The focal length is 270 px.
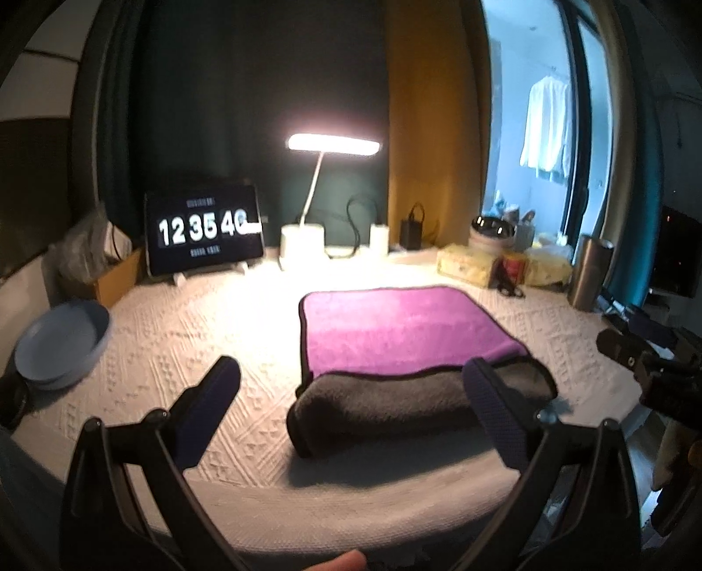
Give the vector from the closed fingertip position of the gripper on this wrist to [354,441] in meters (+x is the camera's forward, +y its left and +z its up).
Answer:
(0.071, -0.005, -0.099)

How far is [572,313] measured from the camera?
15.63 inches

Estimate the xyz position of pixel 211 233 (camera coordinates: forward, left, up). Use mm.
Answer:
(481, 274, 100)

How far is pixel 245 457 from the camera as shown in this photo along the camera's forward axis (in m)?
0.178

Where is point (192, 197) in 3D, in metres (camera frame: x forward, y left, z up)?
(0.462, 0.320, 0.177)

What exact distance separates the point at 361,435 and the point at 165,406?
0.196m

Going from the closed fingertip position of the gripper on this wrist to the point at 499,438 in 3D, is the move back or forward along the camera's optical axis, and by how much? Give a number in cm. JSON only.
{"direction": "back", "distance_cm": 6.0}

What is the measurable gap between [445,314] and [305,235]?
312mm

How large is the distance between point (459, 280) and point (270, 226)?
43.0 cm

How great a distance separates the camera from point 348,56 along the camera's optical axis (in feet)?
1.369

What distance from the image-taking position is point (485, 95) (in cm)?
46.8

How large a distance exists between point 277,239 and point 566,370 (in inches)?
24.41

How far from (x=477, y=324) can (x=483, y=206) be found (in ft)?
1.362

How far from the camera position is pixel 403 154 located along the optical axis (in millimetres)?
559

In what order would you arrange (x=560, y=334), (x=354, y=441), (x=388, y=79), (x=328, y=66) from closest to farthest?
(x=354, y=441), (x=560, y=334), (x=328, y=66), (x=388, y=79)

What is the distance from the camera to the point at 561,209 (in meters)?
1.616

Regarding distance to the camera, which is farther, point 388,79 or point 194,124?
point 388,79

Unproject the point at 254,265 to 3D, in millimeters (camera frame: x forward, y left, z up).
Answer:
(537, 197, 40)

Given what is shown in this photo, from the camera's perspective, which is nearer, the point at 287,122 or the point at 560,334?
the point at 560,334

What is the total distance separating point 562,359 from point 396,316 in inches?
10.64

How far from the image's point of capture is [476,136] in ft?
1.725

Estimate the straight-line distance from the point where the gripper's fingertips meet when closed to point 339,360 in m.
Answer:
0.177

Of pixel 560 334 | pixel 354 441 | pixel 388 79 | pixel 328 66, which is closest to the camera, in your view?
pixel 354 441

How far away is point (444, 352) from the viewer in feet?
1.039

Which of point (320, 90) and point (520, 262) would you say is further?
point (520, 262)

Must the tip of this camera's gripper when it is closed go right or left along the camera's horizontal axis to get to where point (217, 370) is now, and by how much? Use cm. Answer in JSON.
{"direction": "left", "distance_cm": 5.0}

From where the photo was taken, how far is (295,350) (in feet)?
1.029
